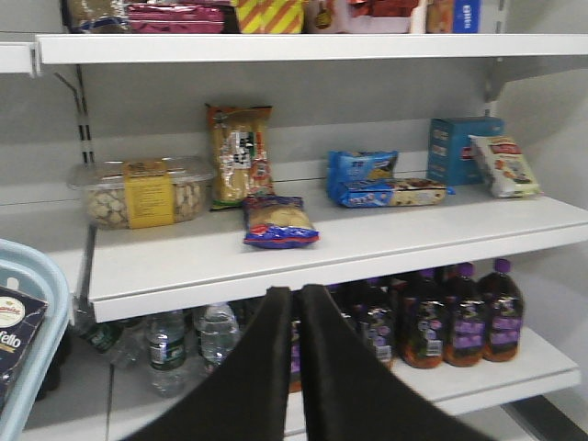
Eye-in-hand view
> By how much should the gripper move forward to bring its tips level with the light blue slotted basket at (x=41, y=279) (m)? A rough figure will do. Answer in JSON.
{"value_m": 0.19}
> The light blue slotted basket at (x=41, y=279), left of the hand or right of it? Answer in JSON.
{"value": "left"}
